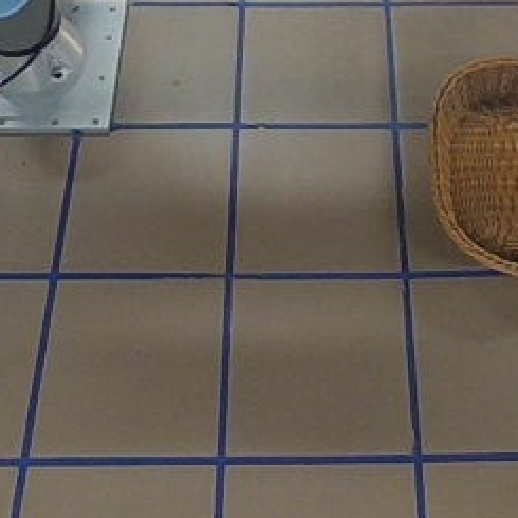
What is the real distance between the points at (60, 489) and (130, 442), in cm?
9.5
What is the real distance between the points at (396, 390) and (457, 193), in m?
0.291
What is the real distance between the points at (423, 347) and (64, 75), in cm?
66.7
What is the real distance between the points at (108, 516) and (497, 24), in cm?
91.9
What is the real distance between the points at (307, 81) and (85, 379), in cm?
54.6
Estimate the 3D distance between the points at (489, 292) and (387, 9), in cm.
50.9
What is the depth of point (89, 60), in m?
1.220
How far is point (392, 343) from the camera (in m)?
1.017
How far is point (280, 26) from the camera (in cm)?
127.6
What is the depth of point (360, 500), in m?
0.927
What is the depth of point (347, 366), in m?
1.002
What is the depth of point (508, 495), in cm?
92.5
